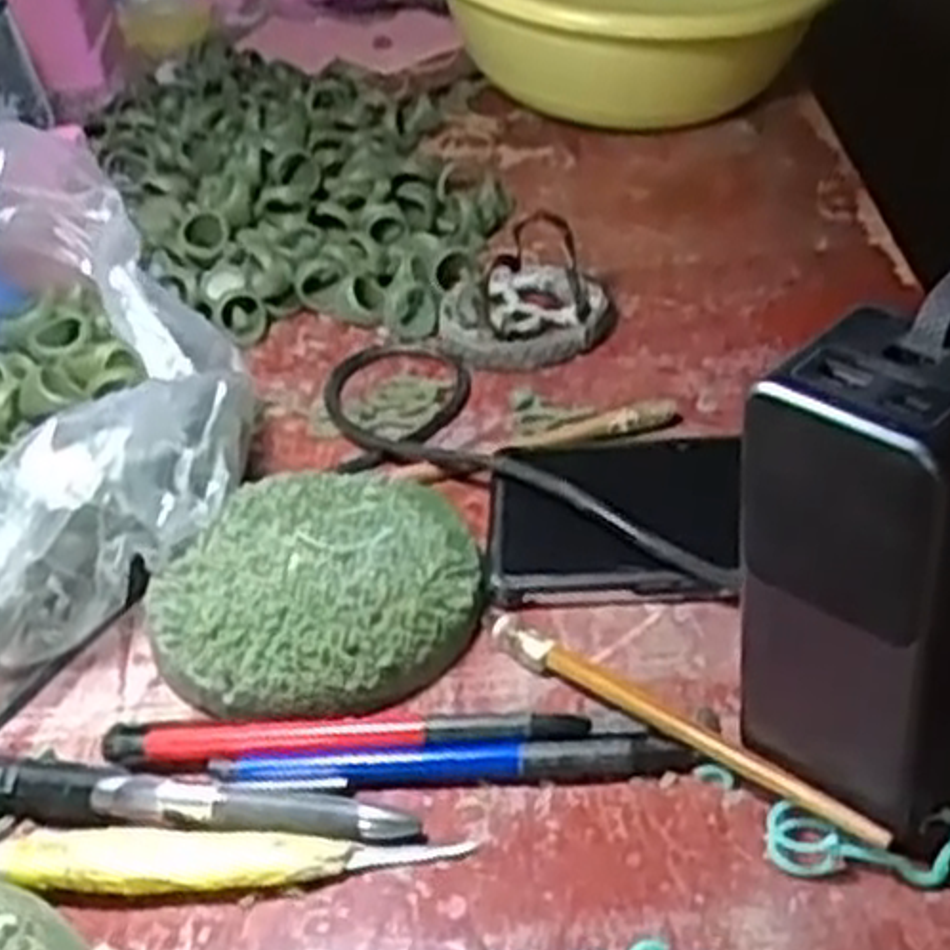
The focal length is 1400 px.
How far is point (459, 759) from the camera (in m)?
0.401
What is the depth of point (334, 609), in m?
0.446
